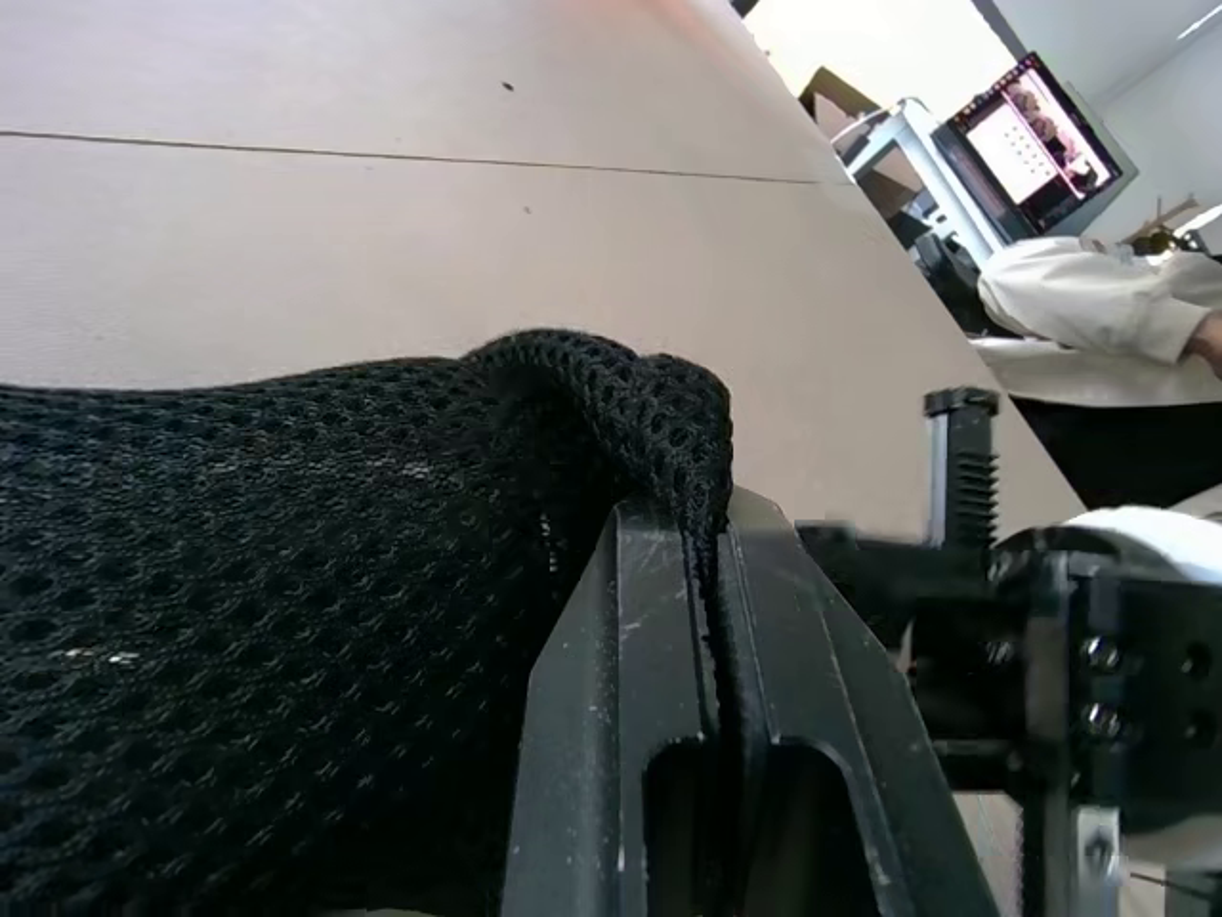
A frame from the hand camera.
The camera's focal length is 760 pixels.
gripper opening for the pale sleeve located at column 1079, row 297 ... 11.7 centimetres.
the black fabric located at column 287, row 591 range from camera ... 8.2 centimetres.
